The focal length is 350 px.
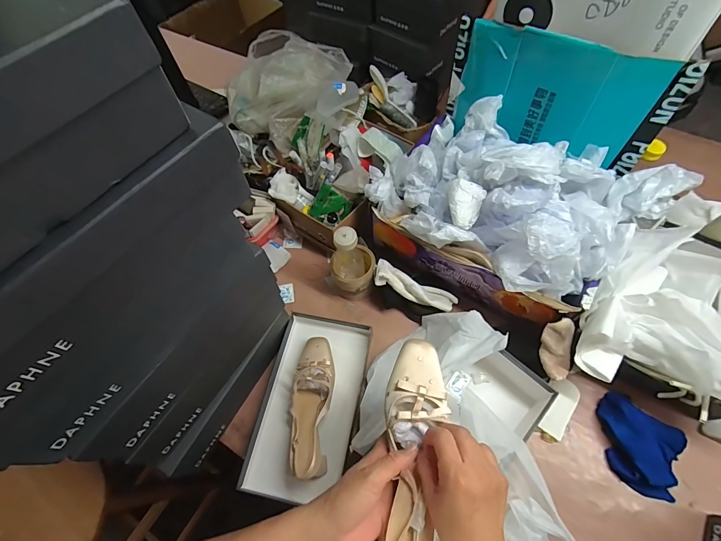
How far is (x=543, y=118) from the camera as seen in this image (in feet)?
2.07

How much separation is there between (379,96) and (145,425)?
0.82m

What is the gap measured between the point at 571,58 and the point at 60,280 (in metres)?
0.70

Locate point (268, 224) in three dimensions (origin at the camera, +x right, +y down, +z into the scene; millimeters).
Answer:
(-204, -102, 767)

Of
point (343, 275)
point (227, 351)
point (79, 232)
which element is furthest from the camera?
point (343, 275)

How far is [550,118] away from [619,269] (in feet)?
0.95

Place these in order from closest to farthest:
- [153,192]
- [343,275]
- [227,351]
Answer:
[153,192]
[227,351]
[343,275]

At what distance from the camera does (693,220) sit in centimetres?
76.3

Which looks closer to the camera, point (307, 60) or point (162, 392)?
point (162, 392)

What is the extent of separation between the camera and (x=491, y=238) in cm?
59.1

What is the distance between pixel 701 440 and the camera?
58.2cm

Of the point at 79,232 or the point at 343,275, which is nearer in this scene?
the point at 79,232

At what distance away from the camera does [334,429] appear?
62.0 centimetres

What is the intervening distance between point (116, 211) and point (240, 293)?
0.780ft

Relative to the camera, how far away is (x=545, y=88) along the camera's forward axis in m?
0.59

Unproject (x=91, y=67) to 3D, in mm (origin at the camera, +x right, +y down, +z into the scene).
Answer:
(-163, -123, 209)

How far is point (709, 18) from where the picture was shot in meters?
0.43

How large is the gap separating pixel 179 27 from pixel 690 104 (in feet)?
8.68

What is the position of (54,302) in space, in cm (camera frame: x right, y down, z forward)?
(-22.4, 2.4, 25.4)

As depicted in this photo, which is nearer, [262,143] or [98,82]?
[98,82]

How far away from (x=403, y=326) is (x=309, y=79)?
1.854 feet

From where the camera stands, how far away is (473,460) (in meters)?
0.33

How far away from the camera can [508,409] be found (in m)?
0.61
